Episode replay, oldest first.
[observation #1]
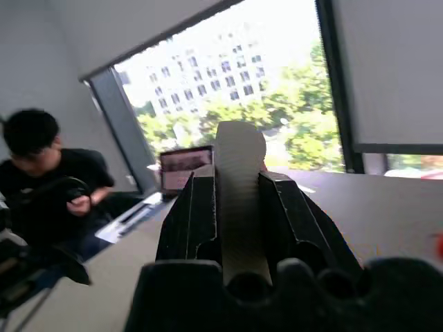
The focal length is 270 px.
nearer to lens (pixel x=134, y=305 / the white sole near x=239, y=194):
pixel x=134, y=305
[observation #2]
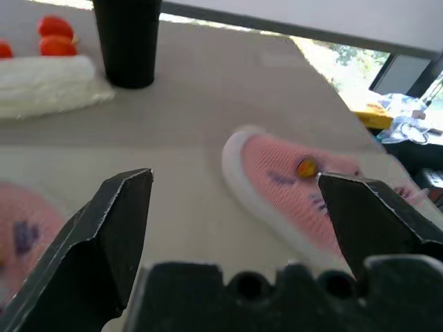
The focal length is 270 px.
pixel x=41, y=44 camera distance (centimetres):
37
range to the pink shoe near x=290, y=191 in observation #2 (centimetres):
25
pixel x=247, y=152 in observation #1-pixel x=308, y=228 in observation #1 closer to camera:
pixel x=308, y=228 in observation #1
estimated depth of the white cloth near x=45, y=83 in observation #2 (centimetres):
29
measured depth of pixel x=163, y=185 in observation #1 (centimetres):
95
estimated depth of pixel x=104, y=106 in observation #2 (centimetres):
30
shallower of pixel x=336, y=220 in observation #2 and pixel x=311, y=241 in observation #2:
pixel x=336, y=220 in observation #2
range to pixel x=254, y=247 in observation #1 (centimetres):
9
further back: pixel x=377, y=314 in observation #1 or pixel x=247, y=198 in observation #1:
pixel x=247, y=198 in observation #1
